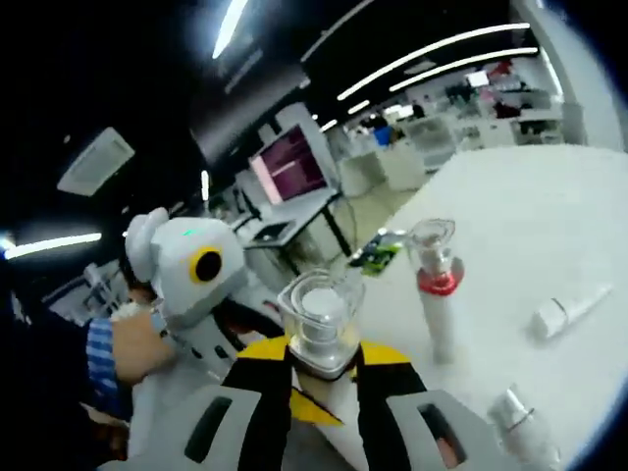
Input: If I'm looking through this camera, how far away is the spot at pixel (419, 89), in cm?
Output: 320.1 centimetres
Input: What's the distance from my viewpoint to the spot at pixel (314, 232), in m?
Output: 2.098 metres
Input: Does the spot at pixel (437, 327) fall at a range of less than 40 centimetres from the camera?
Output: yes
